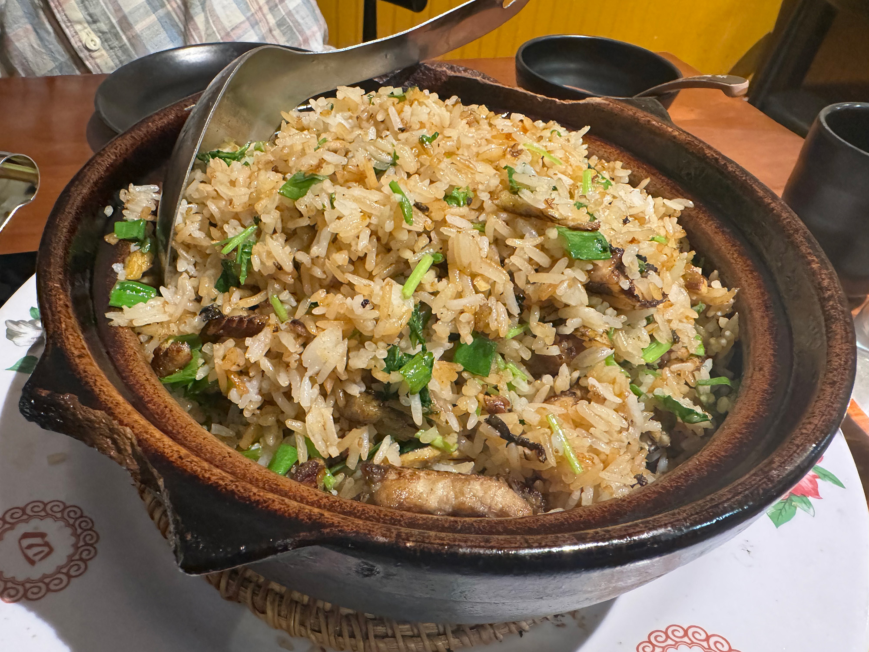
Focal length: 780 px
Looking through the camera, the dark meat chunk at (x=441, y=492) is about 27 centimetres away.
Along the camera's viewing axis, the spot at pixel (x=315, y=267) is 29 centimetres out.
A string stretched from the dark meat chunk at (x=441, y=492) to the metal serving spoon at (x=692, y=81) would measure 28 centimetres.
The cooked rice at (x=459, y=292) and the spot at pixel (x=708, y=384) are 12 centimetres apart.
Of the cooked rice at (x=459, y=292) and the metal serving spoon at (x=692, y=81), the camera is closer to the cooked rice.
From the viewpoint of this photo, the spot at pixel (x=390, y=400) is 29 centimetres away.
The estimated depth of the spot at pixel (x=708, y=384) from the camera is 32 centimetres.
